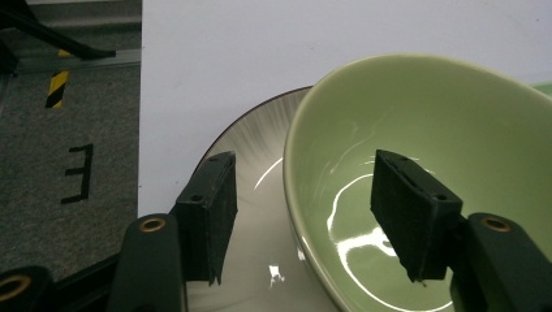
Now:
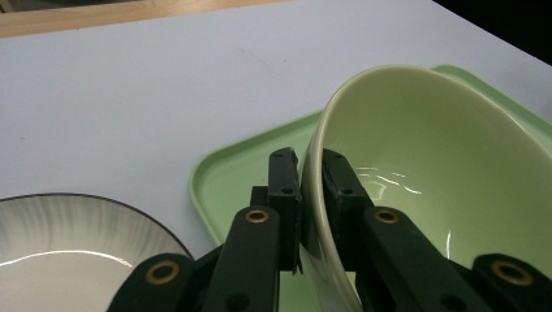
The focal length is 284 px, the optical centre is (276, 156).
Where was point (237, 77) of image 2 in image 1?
[487, 28]
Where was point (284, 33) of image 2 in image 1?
out of view
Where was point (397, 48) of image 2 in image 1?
out of view
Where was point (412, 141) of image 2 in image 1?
out of view
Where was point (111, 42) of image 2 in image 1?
out of view
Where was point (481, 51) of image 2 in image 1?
out of view
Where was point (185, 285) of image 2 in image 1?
on the gripper
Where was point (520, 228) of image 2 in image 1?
out of view
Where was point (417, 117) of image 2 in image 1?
out of view
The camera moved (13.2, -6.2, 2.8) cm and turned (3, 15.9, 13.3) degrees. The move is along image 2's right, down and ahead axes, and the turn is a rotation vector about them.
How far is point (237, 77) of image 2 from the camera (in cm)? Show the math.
Match in image 1: (487, 28)
Lens distortion: small
Corrected for the turn = (487, 28) rotated by (-3, -15.9, -13.3) degrees = (354, 31)
Parallax in x = 354 - 237 = 117 px
Pixels from centre = 354 - 276 = 78 px
Depth = (focal length · move right - pixels from centre · move ahead) / parallax = (284 · 13.2 - 78 · 2.8) / 117 = (3748.8 - 218.4) / 117 = 3530.4 / 117 = 30.2 cm
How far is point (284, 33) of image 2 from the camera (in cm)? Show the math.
Match in image 1: out of view, so can't triangulate
Depth by eye ≈ 37.1 cm
